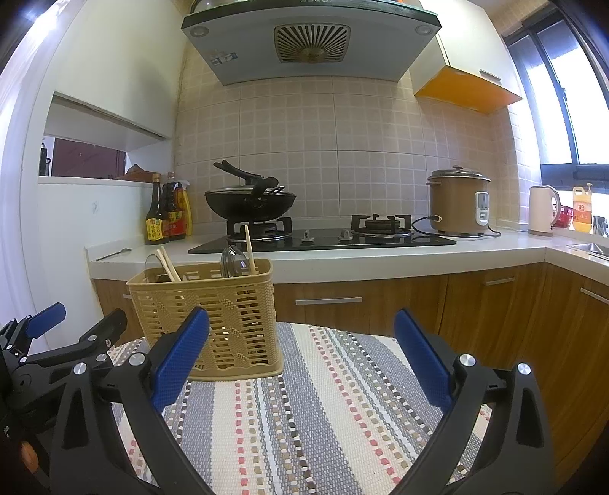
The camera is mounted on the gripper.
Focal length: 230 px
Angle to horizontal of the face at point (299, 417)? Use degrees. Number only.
0
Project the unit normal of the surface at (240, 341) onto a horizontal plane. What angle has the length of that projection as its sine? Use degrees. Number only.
88
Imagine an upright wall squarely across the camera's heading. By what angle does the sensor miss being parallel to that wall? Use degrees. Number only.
12
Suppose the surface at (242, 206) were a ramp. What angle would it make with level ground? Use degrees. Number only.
50
